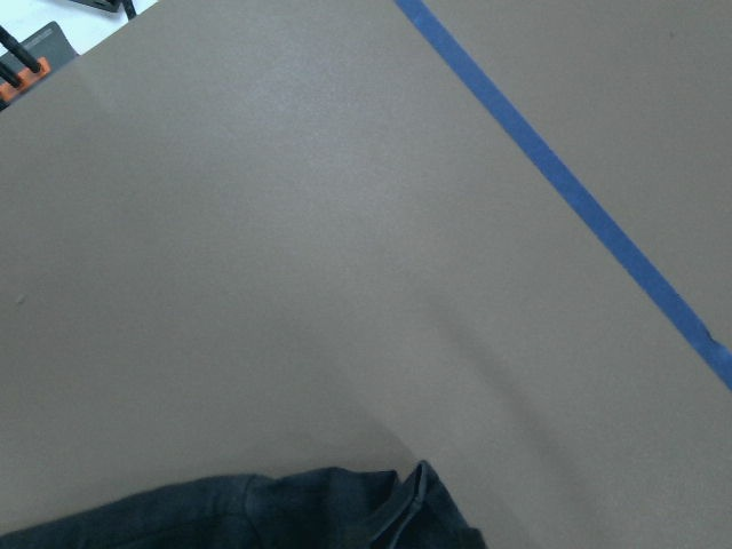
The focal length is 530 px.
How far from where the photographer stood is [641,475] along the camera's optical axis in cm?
20.9

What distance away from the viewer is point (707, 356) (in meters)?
0.215

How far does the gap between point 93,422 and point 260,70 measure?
17.0 cm

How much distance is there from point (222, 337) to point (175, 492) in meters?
0.062

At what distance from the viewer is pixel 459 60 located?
242mm

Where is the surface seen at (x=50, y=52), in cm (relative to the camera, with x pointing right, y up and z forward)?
(-19.2, 13.4, 31.9)

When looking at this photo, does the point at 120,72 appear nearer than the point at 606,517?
No

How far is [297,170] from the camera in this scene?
236 millimetres

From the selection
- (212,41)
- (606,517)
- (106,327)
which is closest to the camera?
(606,517)

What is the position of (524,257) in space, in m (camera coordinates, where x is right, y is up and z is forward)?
(0.067, 0.006, 0.225)

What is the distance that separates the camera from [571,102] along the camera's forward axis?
23.6 cm

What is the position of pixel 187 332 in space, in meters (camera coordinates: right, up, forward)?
(-0.077, -0.025, 0.225)

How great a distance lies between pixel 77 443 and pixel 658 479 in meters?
0.235

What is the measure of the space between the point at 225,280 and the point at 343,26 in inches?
5.11

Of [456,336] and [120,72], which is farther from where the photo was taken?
[120,72]

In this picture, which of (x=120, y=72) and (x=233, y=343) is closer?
(x=233, y=343)

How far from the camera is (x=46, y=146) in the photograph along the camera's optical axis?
0.791ft

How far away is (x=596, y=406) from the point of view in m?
0.214

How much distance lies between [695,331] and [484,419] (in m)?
0.095

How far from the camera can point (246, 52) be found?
0.808ft

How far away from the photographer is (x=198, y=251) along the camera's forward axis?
0.231 m

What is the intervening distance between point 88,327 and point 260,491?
0.102 m

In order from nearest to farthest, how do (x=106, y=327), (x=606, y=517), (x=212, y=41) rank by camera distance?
(x=606, y=517)
(x=106, y=327)
(x=212, y=41)
